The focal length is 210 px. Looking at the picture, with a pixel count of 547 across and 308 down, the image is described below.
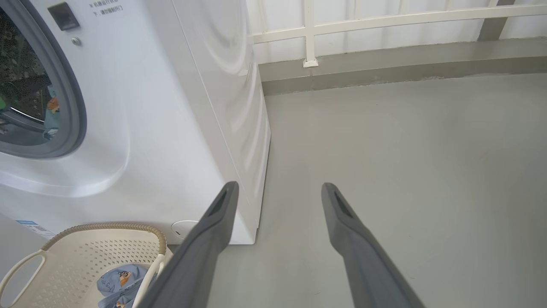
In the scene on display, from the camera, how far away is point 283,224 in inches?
19.11

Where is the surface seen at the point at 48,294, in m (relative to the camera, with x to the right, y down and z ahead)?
(-0.422, 0.263, 0.366)

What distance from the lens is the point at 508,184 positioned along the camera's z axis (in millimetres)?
459

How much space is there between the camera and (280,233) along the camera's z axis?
470 millimetres

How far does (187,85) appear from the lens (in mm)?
225

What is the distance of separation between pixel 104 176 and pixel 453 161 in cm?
77.1

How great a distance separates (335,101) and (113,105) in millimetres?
771

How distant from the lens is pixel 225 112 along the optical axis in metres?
0.32

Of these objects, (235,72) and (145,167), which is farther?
(235,72)

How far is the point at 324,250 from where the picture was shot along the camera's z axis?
0.43 m

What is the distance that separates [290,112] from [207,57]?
602 mm

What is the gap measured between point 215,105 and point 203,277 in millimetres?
251

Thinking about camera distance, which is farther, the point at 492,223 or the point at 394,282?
the point at 492,223

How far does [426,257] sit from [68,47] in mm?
607

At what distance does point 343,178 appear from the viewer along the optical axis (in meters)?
0.56

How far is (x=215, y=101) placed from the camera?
0.937 feet

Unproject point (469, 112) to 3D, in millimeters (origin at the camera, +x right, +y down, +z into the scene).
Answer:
(644, -134, 668)

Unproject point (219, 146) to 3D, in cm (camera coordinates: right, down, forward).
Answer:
(-7.4, -1.0, 29.7)

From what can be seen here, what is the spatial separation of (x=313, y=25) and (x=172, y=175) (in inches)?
32.27

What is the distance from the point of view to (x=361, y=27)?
851 millimetres

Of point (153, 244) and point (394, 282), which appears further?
point (153, 244)

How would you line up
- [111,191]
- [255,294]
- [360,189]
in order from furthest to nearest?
[360,189] → [255,294] → [111,191]

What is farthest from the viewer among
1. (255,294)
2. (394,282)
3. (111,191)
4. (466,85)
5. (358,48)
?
(358,48)
